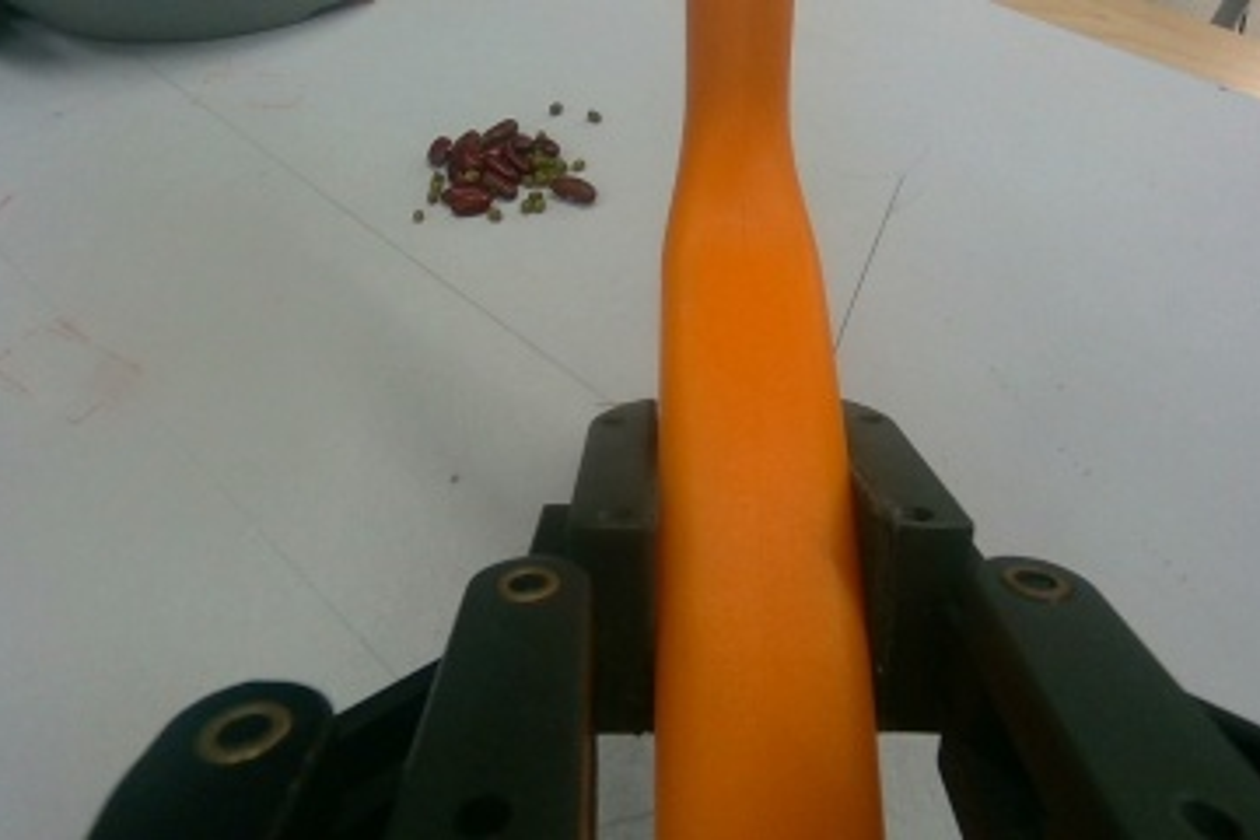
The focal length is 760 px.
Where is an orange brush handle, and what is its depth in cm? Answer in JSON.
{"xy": [768, 768], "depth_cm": 7.1}
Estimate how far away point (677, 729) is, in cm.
7.5
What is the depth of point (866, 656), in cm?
7.9
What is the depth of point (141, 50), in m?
0.331
